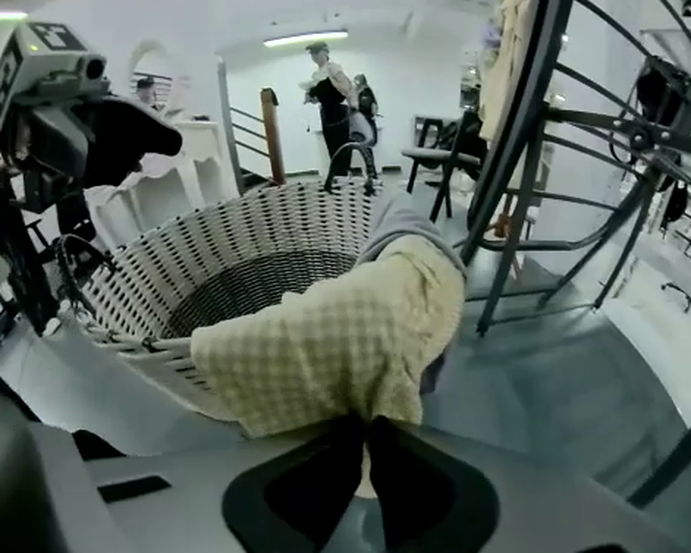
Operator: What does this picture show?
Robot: A gripper is holding a checked cloth at the edge of a woven basket, in a room with chairs, white furniture and people in the background.
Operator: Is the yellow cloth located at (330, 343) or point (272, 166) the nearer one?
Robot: the yellow cloth located at (330, 343)
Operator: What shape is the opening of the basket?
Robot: The basket's opening is round.
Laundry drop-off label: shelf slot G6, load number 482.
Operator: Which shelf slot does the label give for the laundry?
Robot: The label gives shelf slot G6.
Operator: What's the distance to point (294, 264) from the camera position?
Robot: 49.4cm
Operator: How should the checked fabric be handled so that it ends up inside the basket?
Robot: Keep a firm grip on the fabric, lift it clear of the rim, and let go once it is over the basket's opening.
